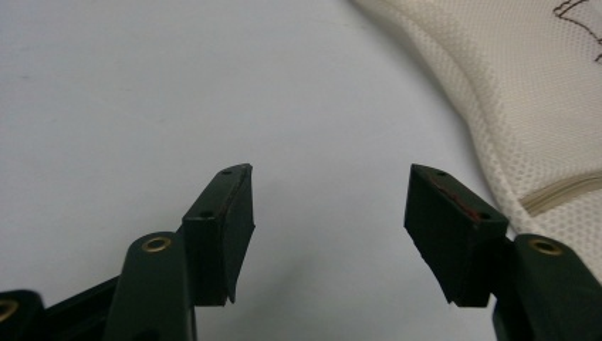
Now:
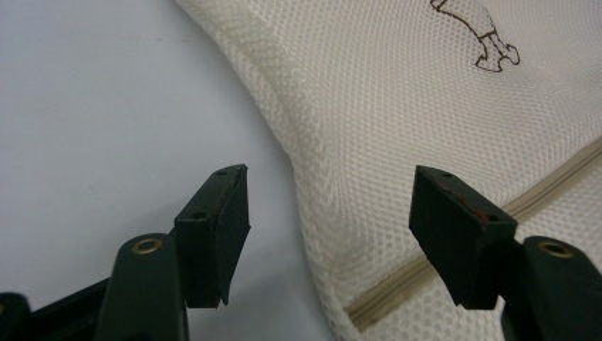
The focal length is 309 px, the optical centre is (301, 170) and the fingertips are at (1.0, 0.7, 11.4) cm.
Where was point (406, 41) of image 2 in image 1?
[534, 39]
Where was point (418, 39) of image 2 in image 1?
[543, 37]
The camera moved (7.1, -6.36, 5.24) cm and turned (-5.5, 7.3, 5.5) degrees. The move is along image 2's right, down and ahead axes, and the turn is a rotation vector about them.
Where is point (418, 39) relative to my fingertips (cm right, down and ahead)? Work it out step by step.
Same point in image 1: (543, 37)
Lens distortion: small
With the camera's turn undone = (543, 37) rotated by (5.5, -7.3, -5.5) degrees = (480, -7)
Disparity in x = 480 - 418 = 62 px
Pixels from centre = 480 - 301 = 179 px
Depth = (focal length * move right - pixels from centre * move ahead) / disparity = (309 * 7.1 - 179 * 5.24) / 62 = (2193.9 - 937.96) / 62 = 1255.94 / 62 = 20.3 cm
Right of the camera = (x - centre x) * depth / focal length = (418 - 301) * 20.3 / 309 = 7.7 cm
Down from the camera = (y - centre y) * depth / focal length = (39 - 170) * 20.3 / 309 = -8.6 cm
From the fingertips = (right, down, depth) - fingertips = (7.7, -8.6, 20.3) - (1.0, 0.7, 11.4) = (6.7, -9.3, 8.9) cm
Between the fingers? no
